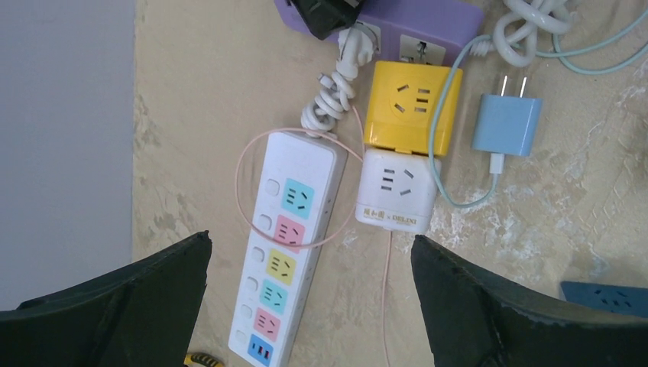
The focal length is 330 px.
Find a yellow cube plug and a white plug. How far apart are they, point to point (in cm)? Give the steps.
Yellow cube plug: pixel (408, 83), depth ≈ 22.3 cm
White plug: pixel (396, 191), depth ≈ 24.4 cm
Offset across the image ≈ 7.4 cm
Depth offset = 24.4 - 22.3 = 2.1 cm
Straight-line distance = √(offset across the image² + depth offset²) = √(7.4² + 2.1²) = 7.7 cm
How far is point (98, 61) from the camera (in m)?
0.405
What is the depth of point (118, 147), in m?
0.462
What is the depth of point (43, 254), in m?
0.422
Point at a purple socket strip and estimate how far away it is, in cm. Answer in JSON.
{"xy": [442, 22], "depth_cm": 21.8}
